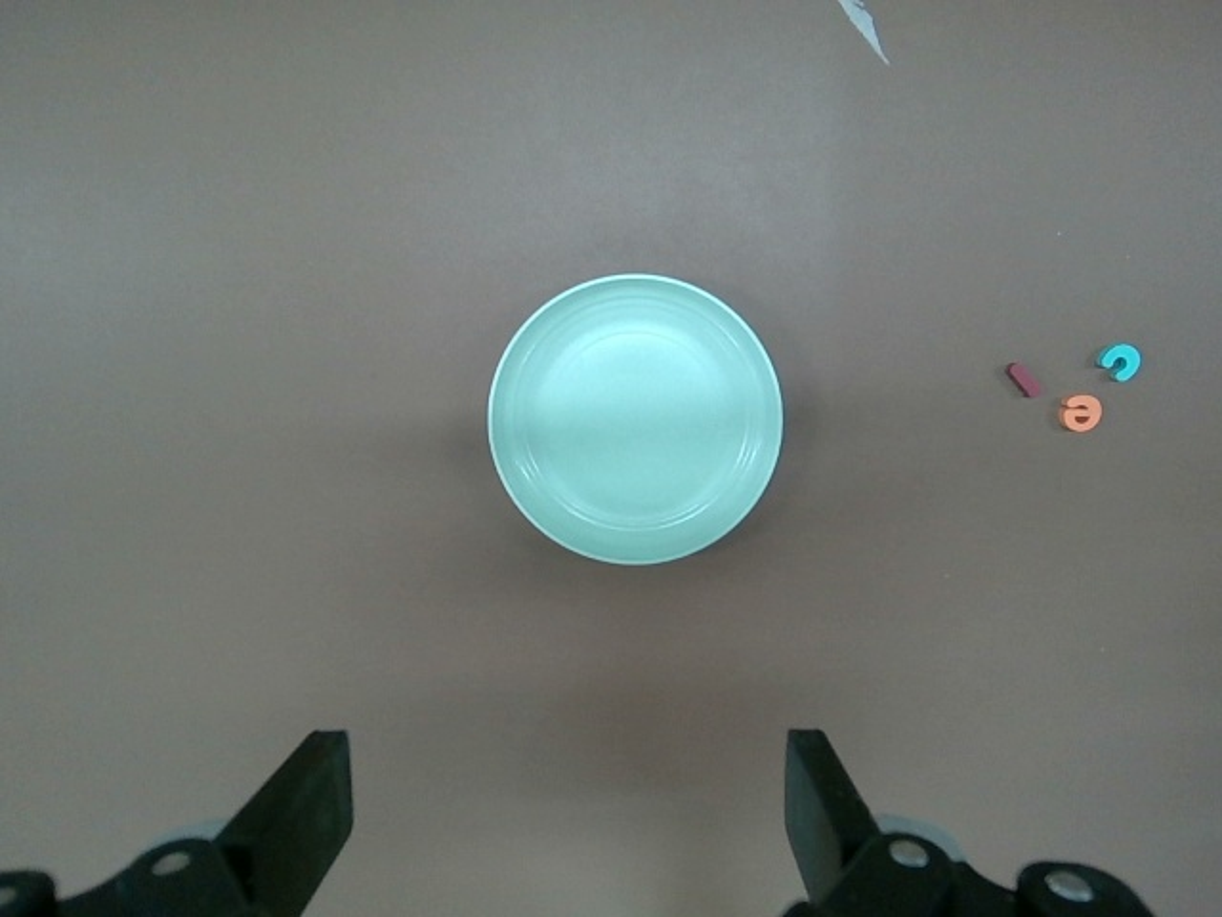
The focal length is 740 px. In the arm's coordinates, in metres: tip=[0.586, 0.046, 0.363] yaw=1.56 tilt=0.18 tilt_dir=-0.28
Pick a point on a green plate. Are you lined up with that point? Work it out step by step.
Green plate: pixel (634, 419)
Going straight down, the gripper lands at: (627, 420)
Offset right in the picture ≈ 0.005 m
Offset up in the picture ≈ 0.001 m
Picture right, in the arm's axes = (cos(yaw), sin(yaw)) = (cos(1.56), sin(1.56)) = (0.011, 1.000)
Picture up, in the arm's axes = (-sin(yaw), cos(yaw)) = (-1.000, 0.011)
Move = offset right · picture right + offset up · picture up = 0.005 · (0.011, 1.000) + 0.001 · (-1.000, 0.011) = (-0.001, 0.005) m
Target = tip + move = (0.586, 0.046) + (-0.001, 0.005) = (0.585, 0.051) m
Distance to move = √((-0.001)² + 0.005²) = 0.005 m
Lined up (within 0.02 m)? 0.005 < 0.02, so yes
